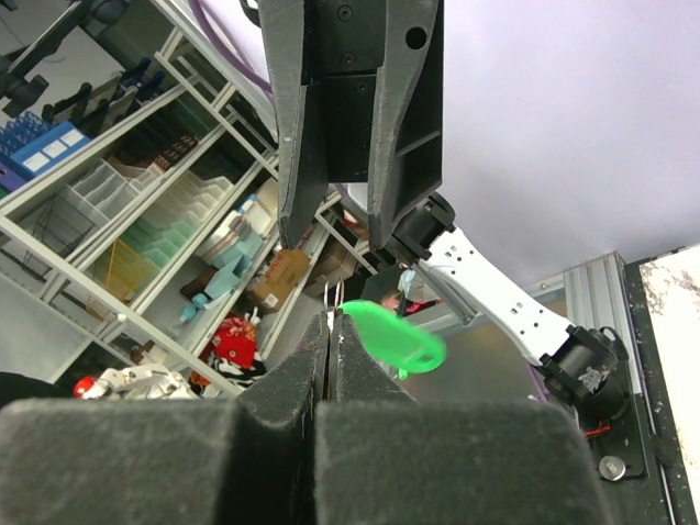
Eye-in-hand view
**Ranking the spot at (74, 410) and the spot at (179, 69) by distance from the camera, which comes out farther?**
The spot at (179, 69).

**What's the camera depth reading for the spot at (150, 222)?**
About 2.22 meters.

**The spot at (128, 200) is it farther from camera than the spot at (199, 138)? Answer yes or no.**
No.

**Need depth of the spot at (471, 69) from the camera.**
About 0.62 meters.

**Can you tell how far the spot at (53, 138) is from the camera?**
About 1.95 meters.

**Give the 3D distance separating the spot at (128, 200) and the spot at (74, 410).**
About 2.35 meters.

